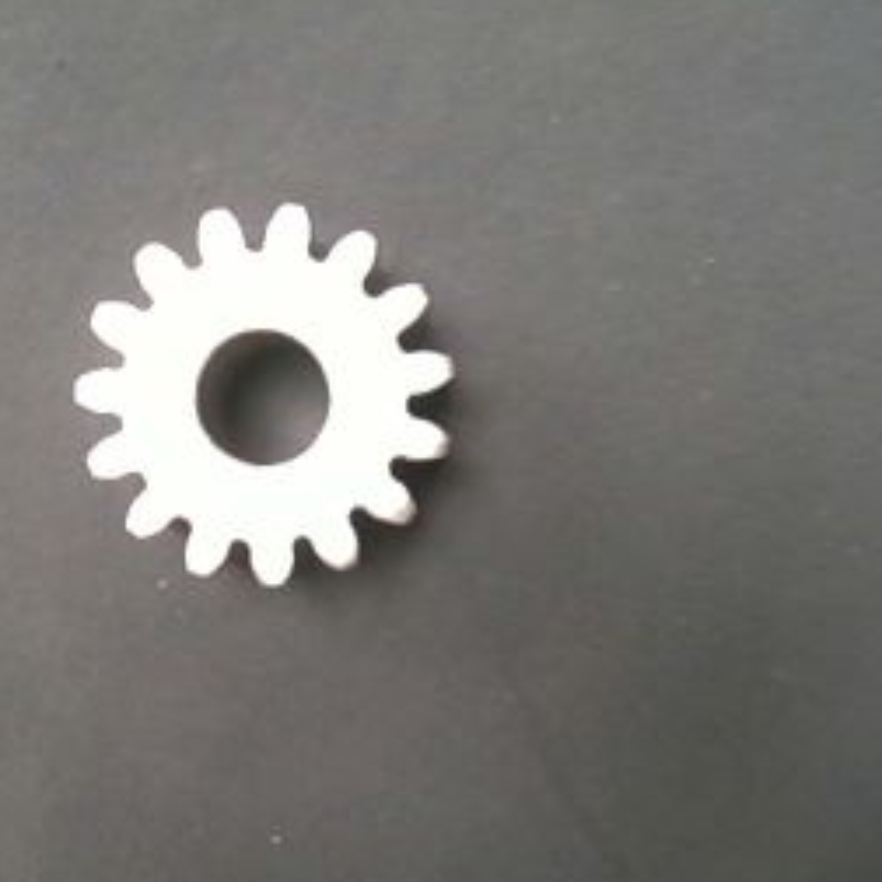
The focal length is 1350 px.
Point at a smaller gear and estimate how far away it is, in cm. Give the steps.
Location: (246, 292)
Endpoints: (93, 412), (445, 380)
Span in the image = √((445 − 93)² + (412 − 380)²) = 353 px
Physical span ≈ 4.0 cm
Depth = focal length × physical span ÷ span in the image = 1350 × 4.0 ÷ 353 = 15.3 cm
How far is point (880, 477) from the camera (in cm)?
17.1
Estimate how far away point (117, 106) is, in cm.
17.2
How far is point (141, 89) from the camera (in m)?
0.172
